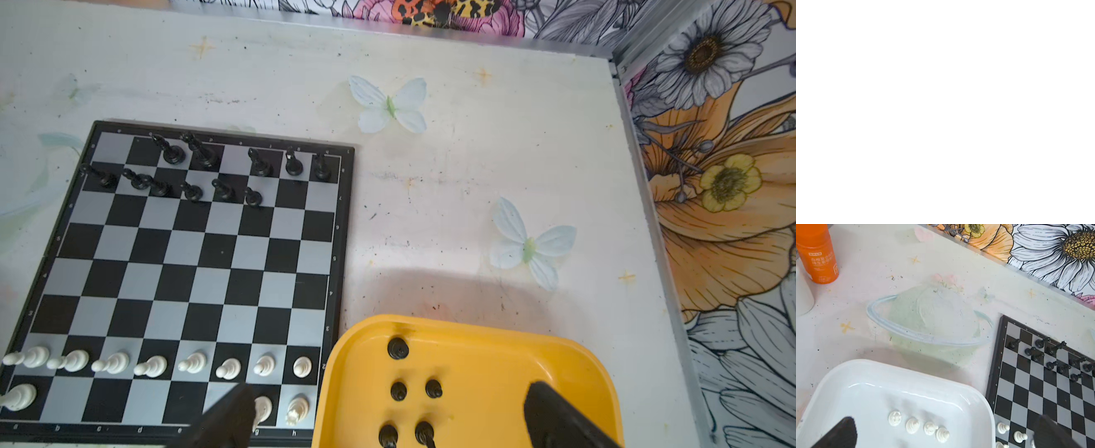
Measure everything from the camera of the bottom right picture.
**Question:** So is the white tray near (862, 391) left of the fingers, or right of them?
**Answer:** Left

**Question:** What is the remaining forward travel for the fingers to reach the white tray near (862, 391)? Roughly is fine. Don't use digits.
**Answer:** Seventeen centimetres

